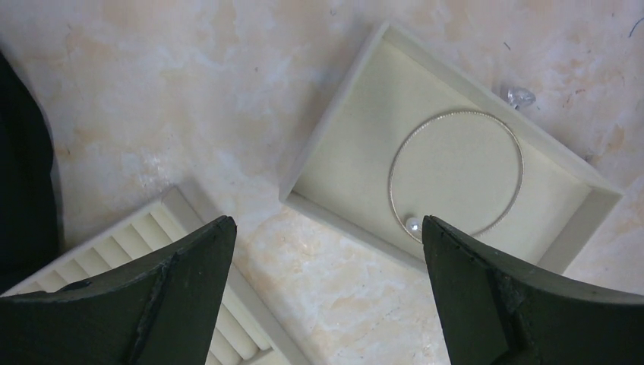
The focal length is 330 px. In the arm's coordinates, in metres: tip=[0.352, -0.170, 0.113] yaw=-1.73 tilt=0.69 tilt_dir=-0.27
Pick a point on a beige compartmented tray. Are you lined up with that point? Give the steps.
Beige compartmented tray: pixel (403, 87)
Going straight down, the gripper lands at: (315, 185)
Gap right in the image: about 0.063 m
Gap up in the image: about 0.071 m
Image right, in the arm's axes = (cos(yaw), sin(yaw)) = (cos(-1.73), sin(-1.73)) = (-0.159, -0.987)
Image up, in the arm's axes = (-sin(yaw), cos(yaw)) = (0.987, -0.159)
Move = gap right * image right + gap up * image up = 0.063 * (-0.159, -0.987) + 0.071 * (0.987, -0.159) = (0.060, -0.073) m
New position = tip + move = (0.352, -0.170) + (0.060, -0.073) = (0.412, -0.243) m
Distance to move = sqrt(0.060^2 + (-0.073)^2) = 0.094 m
Lined up (within 0.02 m)? 0.094 >= 0.02, so no
